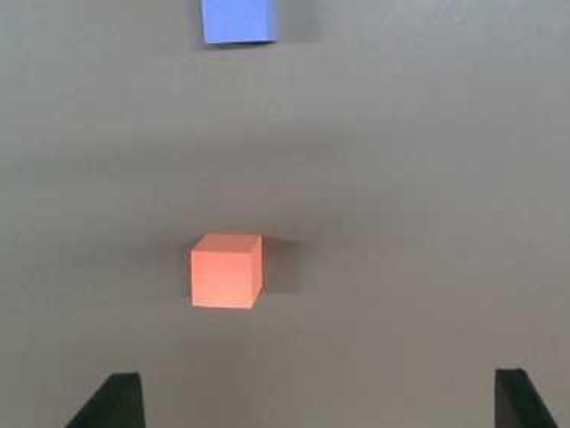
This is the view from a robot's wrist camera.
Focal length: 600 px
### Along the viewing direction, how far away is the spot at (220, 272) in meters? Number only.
0.622

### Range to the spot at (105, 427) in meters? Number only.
0.137

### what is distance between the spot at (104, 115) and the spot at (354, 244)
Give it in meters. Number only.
0.304

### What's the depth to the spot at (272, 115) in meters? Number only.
0.632

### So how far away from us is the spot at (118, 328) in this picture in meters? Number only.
0.736

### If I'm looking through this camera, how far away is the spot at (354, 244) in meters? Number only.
0.663

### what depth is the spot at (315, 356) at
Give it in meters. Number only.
0.711

